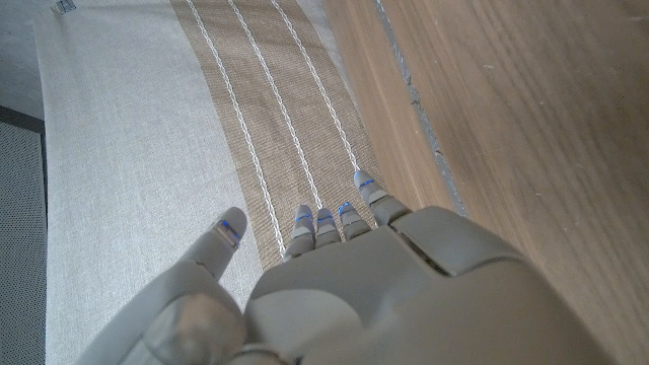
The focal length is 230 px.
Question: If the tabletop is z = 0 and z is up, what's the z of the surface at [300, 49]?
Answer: Measured up from the tabletop, the surface at [300, 49] is at 0.090 metres.

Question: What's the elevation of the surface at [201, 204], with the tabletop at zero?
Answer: Measured up from the tabletop, the surface at [201, 204] is at 0.411 metres.

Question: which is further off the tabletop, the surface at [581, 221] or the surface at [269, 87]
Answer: Of the surface at [581, 221] and the surface at [269, 87], the surface at [269, 87] is higher.

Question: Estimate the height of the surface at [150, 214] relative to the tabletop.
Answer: Measured up from the tabletop, the surface at [150, 214] is at 0.536 metres.

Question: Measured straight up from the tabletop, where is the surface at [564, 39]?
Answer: Relative to the tabletop, the height of the surface at [564, 39] is 0.000 metres.

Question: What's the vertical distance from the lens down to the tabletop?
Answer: The camera is 0.124 metres above the tabletop.

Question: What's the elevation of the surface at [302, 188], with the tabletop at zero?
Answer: Relative to the tabletop, the height of the surface at [302, 188] is 0.176 metres.

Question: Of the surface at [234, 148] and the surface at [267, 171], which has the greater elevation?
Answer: Of the surface at [234, 148] and the surface at [267, 171], the surface at [234, 148] is higher.

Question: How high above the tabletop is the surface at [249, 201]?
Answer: Relative to the tabletop, the height of the surface at [249, 201] is 0.299 metres.

